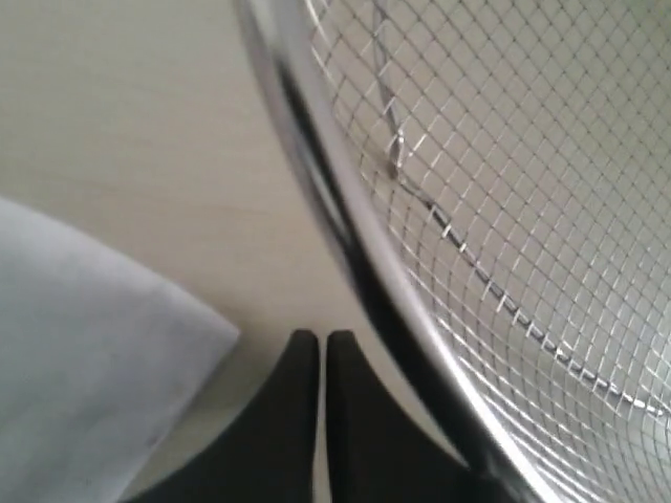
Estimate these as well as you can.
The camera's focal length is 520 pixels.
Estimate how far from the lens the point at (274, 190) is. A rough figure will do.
14cm, roughly.

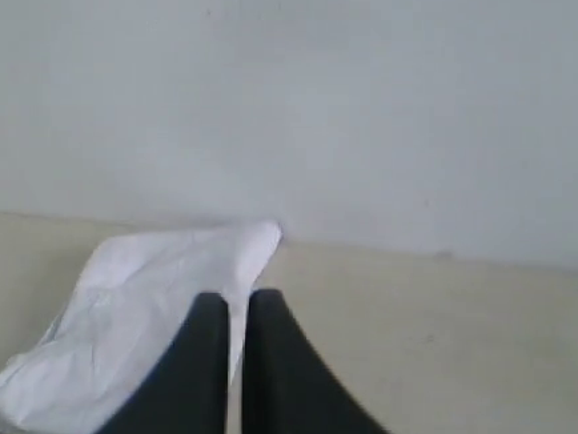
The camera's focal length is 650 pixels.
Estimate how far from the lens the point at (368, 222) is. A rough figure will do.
74cm, roughly.

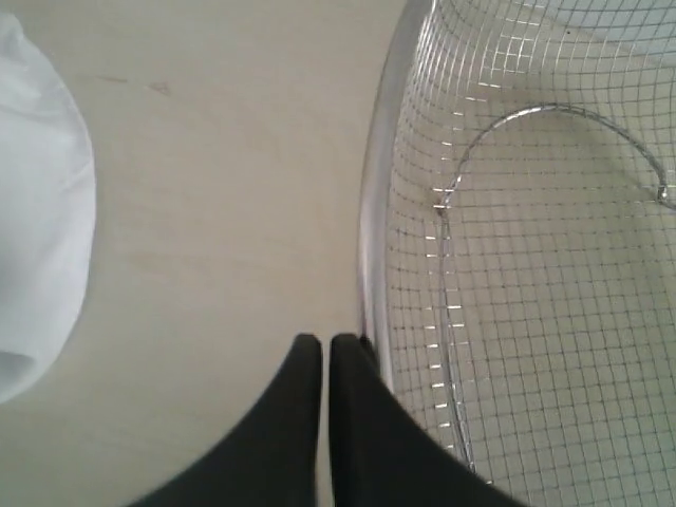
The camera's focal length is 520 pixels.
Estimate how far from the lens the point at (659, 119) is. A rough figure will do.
25cm, roughly.

